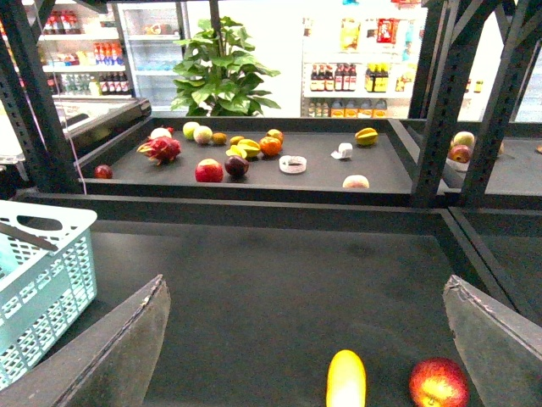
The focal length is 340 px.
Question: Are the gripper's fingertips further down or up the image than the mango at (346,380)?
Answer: up

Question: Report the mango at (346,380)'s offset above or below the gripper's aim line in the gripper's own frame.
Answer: 38.3 cm down

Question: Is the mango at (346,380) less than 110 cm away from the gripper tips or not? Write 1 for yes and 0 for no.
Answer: 1

